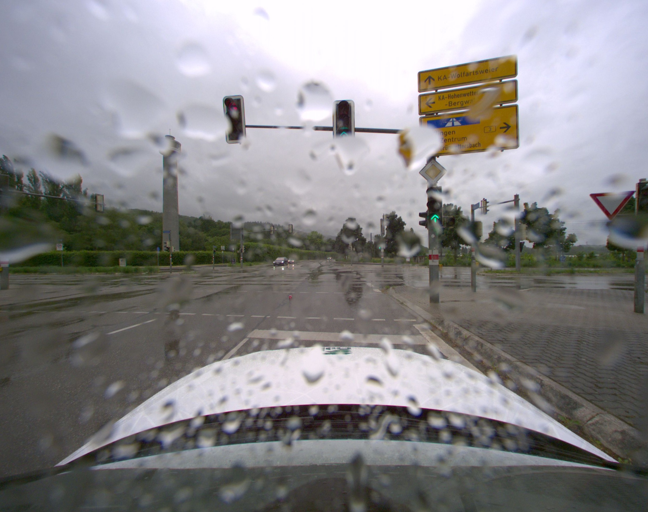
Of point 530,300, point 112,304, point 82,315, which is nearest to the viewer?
point 82,315

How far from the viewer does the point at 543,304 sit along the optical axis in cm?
716

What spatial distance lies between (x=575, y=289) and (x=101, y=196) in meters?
28.1

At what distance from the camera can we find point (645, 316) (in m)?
5.84

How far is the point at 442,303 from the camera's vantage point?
7.29 meters

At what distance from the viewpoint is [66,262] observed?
4038 cm

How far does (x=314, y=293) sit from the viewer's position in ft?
33.2

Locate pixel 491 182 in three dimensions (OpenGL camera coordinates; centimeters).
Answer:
(492, 211, -720)

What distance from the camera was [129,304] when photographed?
828cm

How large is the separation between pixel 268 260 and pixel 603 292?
5128cm

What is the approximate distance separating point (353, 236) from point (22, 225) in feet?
324

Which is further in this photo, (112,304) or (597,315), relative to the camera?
(112,304)

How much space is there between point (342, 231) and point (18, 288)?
55.5m

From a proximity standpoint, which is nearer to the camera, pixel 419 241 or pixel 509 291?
pixel 419 241

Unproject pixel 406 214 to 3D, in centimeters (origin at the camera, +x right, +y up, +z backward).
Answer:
(264, 133, -795)

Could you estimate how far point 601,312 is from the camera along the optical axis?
6.19 metres

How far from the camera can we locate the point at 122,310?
727cm

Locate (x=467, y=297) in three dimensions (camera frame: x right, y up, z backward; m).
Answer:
(4.82, -1.37, -8.32)

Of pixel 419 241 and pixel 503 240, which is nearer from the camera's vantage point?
pixel 419 241

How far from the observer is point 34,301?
31.3 feet

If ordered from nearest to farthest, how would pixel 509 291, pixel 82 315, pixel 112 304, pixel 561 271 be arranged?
pixel 82 315 → pixel 112 304 → pixel 509 291 → pixel 561 271

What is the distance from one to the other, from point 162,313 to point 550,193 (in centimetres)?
1151

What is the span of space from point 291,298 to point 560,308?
7854mm
